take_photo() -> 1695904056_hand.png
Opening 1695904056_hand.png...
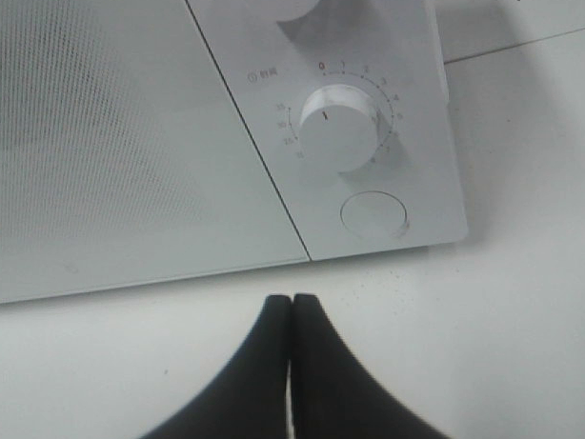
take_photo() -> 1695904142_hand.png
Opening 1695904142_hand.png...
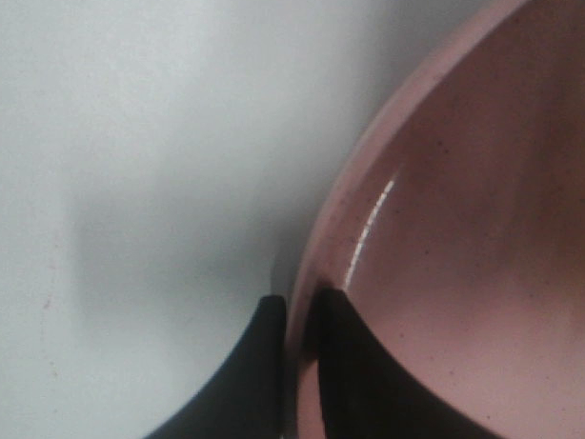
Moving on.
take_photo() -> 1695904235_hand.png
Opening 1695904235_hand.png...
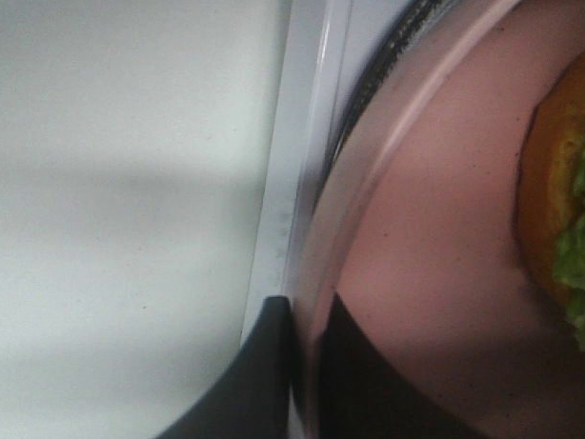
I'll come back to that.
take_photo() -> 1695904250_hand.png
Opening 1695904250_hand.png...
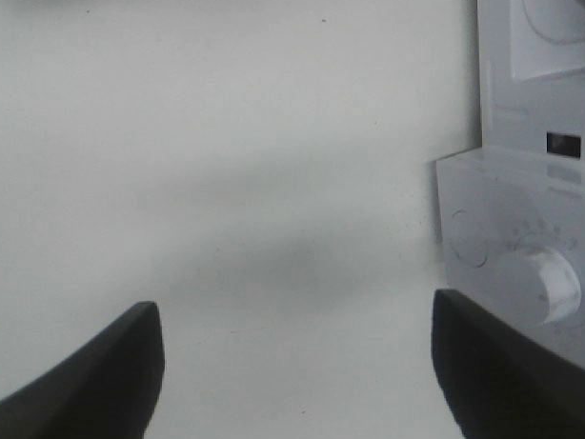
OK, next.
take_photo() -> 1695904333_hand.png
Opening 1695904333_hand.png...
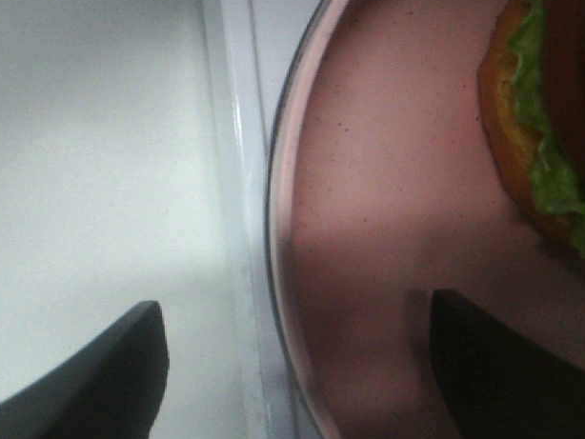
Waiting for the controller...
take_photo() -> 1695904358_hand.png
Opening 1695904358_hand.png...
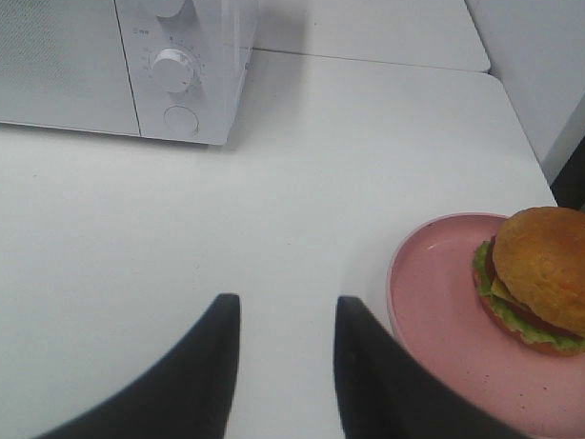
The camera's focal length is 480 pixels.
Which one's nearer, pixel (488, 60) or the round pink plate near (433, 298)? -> round pink plate near (433, 298)
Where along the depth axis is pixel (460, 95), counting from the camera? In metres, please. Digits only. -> 0.60
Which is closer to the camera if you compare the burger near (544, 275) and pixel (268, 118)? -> burger near (544, 275)
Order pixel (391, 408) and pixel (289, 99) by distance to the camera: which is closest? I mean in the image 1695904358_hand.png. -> pixel (391, 408)
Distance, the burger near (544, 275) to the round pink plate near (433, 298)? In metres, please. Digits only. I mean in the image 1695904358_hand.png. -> 0.09
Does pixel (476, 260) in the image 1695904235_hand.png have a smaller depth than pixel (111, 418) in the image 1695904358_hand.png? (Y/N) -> N
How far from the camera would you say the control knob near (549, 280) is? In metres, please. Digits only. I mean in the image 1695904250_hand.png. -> 0.22
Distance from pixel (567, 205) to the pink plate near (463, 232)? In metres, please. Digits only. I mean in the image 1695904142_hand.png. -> 0.03
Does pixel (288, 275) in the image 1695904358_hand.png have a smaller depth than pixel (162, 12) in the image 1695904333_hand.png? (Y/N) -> N
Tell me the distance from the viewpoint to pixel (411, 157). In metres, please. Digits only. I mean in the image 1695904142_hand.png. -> 0.12
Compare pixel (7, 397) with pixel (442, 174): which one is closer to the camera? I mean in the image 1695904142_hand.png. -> pixel (442, 174)
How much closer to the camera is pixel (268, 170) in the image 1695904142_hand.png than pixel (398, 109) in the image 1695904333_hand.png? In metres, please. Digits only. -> 0.03
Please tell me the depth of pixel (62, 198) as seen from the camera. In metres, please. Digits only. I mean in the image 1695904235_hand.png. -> 0.17
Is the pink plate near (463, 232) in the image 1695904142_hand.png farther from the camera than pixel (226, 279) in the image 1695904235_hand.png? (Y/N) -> N
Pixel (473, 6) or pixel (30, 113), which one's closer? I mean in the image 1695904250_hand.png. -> pixel (30, 113)
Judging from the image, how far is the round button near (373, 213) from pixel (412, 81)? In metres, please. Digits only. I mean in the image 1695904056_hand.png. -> 0.08
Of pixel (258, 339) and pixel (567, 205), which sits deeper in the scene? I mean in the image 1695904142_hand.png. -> pixel (567, 205)
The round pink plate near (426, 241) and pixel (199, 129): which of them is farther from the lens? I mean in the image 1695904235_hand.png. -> pixel (199, 129)
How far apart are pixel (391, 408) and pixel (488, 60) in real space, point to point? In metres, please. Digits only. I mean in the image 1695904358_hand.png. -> 0.67
